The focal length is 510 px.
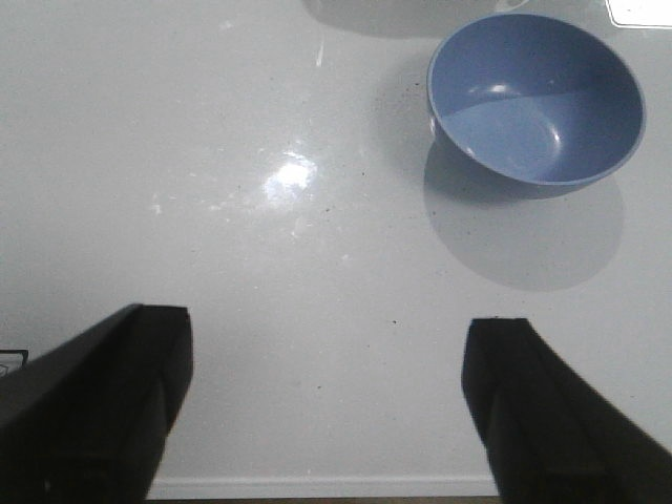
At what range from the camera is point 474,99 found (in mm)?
383

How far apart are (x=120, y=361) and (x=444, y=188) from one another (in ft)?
0.96

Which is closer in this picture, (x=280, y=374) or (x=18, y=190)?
(x=280, y=374)

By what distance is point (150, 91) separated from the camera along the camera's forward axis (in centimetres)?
38.2

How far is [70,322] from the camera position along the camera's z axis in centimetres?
30.7

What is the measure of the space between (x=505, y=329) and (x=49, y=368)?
0.269 feet

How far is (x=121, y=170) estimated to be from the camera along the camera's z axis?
1.157 feet

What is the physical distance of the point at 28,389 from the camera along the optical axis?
75 mm

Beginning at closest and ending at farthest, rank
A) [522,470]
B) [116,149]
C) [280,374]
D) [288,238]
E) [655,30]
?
1. [522,470]
2. [280,374]
3. [288,238]
4. [116,149]
5. [655,30]

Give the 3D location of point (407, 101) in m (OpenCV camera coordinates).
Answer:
(0.053, -0.096, 0.388)

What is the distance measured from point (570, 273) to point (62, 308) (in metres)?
0.32

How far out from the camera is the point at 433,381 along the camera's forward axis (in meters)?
0.30

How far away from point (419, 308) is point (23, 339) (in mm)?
234

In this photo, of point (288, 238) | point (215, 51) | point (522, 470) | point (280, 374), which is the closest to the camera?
point (522, 470)

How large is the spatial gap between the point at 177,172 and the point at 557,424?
12.45 inches

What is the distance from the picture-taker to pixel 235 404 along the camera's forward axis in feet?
0.96

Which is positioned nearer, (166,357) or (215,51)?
(166,357)

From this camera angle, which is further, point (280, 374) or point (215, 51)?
point (215, 51)

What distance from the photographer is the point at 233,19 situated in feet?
1.37

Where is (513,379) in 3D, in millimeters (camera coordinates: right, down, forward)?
(31, 26, 90)

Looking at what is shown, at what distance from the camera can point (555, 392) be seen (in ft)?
0.28

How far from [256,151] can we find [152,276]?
11.0 centimetres

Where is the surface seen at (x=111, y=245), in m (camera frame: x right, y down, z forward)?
(-0.143, 0.011, 0.329)
